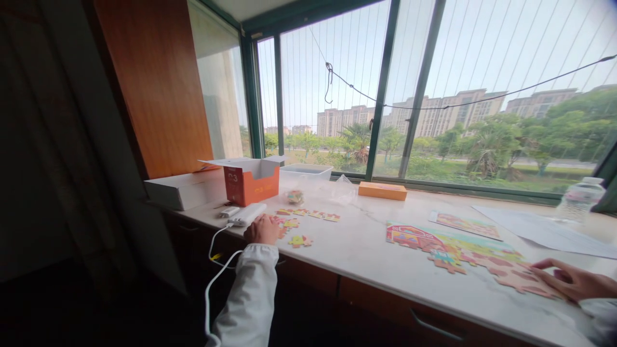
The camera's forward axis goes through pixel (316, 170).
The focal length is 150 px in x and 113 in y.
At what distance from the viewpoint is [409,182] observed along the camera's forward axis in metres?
0.958

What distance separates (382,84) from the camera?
2.666 feet

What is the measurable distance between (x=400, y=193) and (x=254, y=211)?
2.247ft

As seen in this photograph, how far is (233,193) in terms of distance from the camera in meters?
0.657

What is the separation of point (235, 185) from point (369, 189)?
0.626m

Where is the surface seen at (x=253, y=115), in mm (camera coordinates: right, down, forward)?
(-490, -573, 1188)

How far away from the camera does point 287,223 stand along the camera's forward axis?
0.520 meters

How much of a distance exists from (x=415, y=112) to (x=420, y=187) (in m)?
0.583

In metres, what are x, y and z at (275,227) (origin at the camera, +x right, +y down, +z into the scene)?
(-0.114, 0.208, 0.424)

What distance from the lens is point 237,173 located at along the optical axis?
59.4 cm

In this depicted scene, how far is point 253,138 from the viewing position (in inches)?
49.71

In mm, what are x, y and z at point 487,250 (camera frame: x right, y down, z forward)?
(464, 287, 412)

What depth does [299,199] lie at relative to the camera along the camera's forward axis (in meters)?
0.674

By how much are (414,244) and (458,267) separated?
95 mm

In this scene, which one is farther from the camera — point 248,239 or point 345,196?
point 345,196

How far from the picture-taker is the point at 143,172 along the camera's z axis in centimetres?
70.5

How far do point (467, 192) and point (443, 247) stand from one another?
2.262 ft

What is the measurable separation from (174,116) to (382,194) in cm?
110.9

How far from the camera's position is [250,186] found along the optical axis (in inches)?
24.98
